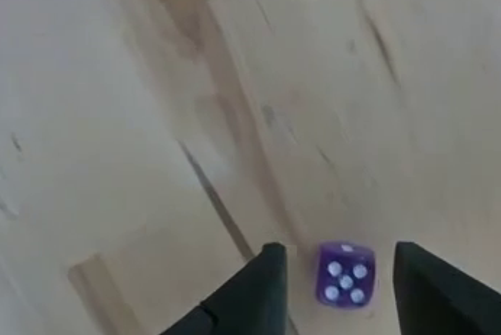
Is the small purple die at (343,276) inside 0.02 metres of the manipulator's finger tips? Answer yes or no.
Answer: yes
